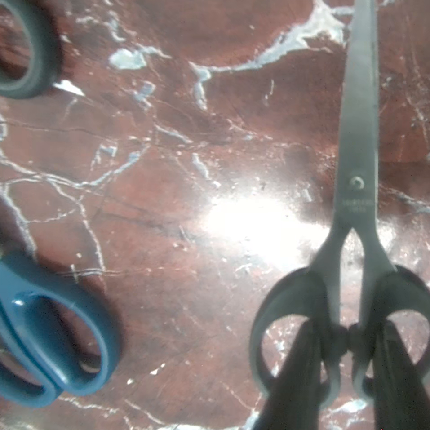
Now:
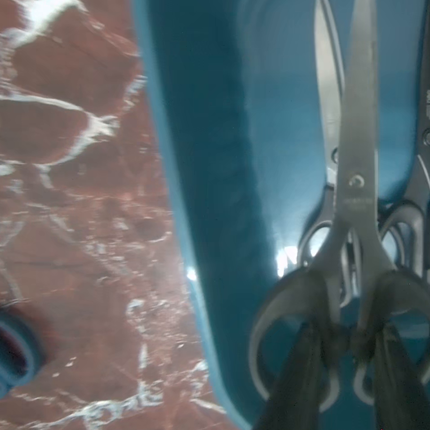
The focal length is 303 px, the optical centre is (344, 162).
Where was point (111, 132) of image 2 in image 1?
[341, 37]
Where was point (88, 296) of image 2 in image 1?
[215, 286]
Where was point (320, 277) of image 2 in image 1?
on the gripper
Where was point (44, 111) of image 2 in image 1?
out of view
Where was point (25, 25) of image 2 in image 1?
out of view
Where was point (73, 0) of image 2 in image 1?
out of view
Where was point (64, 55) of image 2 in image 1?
out of view
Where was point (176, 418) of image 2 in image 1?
out of view
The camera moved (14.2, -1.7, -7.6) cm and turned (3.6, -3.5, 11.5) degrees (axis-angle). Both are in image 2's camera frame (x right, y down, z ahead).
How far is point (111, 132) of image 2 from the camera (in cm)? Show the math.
In image 1: (341, 37)
Lens distortion: small, but non-square pixels can throw off triangulation
Estimated depth: about 18.6 cm
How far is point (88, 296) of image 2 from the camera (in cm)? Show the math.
In image 1: (215, 286)
Lens distortion: small, but non-square pixels can throw off triangulation
Estimated depth: about 21.2 cm
